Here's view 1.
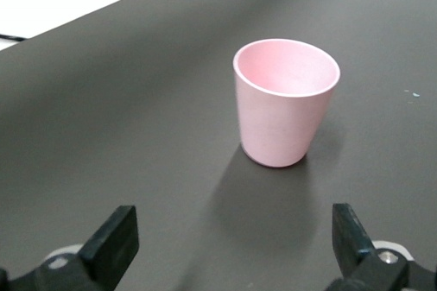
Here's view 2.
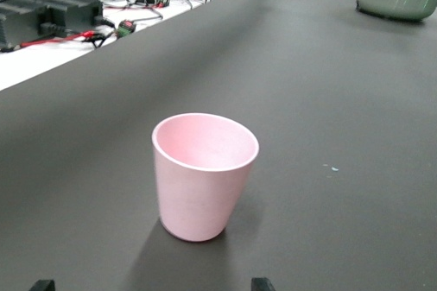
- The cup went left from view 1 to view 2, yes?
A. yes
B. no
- A
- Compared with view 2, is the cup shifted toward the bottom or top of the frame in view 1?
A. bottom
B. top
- B
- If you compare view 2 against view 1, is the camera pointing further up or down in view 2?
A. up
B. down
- A
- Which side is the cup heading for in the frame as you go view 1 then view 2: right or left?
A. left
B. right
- A
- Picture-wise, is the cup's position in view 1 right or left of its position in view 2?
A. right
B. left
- A
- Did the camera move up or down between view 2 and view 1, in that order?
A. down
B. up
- A
